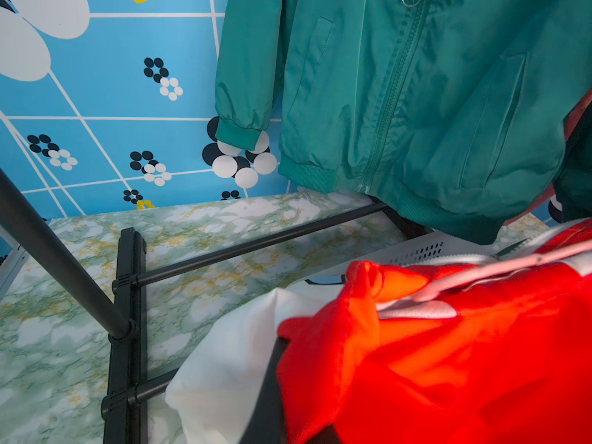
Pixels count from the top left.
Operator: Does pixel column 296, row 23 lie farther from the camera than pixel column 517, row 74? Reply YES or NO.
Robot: YES.
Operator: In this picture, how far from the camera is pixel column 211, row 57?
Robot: Pixel column 211, row 57 sits about 415 millimeters away.
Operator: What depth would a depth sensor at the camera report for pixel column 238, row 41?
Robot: Depth: 288 millimeters.
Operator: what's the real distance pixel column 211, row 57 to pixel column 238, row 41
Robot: roughly 162 millimeters
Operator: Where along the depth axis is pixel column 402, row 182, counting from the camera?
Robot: 328 millimeters or so.
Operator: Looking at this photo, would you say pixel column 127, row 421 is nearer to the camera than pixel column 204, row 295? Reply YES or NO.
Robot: YES.
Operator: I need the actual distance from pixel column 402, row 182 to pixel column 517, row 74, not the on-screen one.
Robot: Around 143 millimeters.
